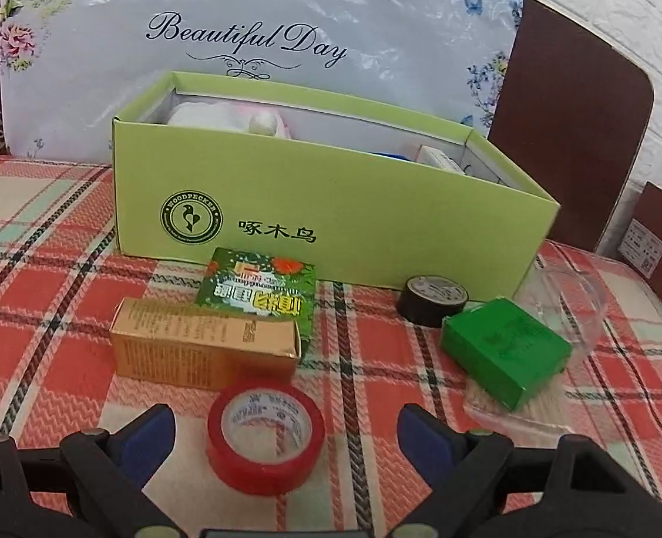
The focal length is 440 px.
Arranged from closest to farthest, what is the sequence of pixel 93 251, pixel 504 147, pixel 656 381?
pixel 93 251 → pixel 656 381 → pixel 504 147

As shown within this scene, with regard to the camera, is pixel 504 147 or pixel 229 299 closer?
pixel 229 299

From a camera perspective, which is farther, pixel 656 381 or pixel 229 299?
pixel 656 381

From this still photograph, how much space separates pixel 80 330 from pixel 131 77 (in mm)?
255

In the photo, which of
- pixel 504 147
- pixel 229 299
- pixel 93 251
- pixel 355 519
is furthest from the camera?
pixel 504 147

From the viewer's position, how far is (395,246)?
26.8cm

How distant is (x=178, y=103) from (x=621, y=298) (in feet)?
1.53

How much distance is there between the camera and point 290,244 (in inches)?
10.23

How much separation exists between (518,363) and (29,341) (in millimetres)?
256

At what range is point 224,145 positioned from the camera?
0.22 m

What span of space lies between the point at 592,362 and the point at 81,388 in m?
0.34

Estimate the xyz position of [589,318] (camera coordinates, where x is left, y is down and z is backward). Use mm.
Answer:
(-229, 38, -334)

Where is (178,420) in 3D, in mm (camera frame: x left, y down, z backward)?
(65, 65, -171)

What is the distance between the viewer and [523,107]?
389mm

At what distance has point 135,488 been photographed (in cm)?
6.7

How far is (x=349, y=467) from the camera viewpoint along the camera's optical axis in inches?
6.76

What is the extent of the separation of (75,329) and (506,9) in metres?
0.43

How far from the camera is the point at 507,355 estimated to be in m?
0.22

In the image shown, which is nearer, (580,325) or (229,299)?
(229,299)

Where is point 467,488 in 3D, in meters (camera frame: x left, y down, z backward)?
(-0.027, 0.041, -0.073)

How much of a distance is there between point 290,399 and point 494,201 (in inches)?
6.75

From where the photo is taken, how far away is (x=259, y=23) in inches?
12.88

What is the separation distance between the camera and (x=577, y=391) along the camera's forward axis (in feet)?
0.84
